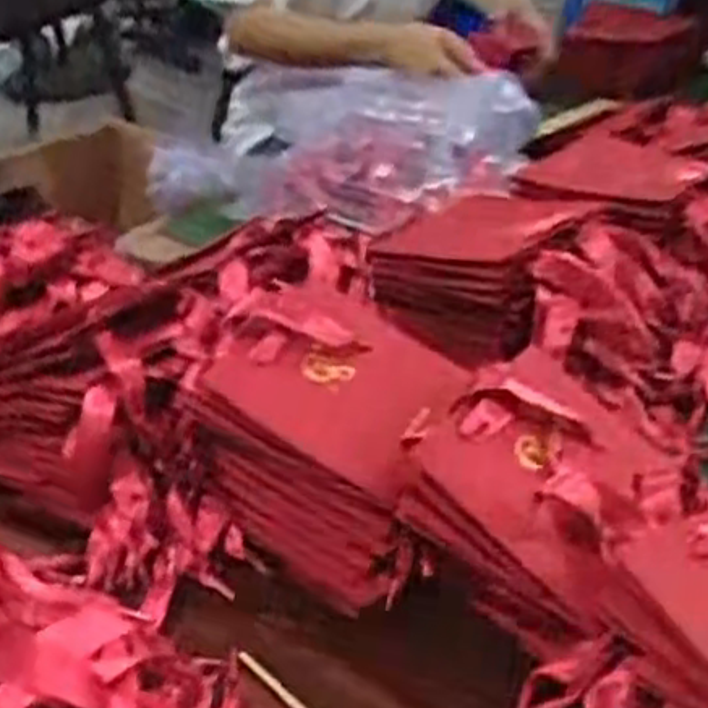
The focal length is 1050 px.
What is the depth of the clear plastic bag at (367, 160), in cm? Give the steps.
Opposite edges: (157, 145), (520, 152)
Real size ≈ 37.4 cm
Size in the image = sqrt((520 - 157)^2 + (152 - 145)^2) = 363 px
Distance = focal length * real size / size in the image = 1050 * 37.4 / 363 = 108.2 cm
